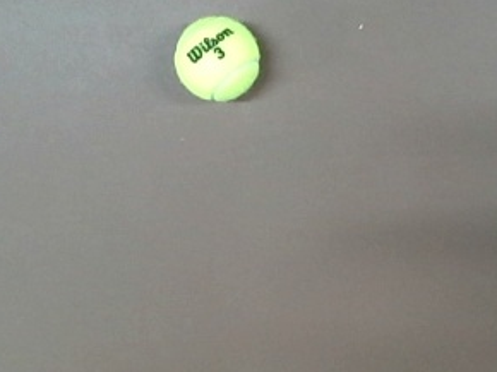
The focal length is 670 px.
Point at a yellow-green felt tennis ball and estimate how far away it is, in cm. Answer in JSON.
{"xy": [218, 48], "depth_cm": 51.4}
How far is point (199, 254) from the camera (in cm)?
60.8
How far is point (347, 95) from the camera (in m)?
0.579
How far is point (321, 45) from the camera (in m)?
0.572
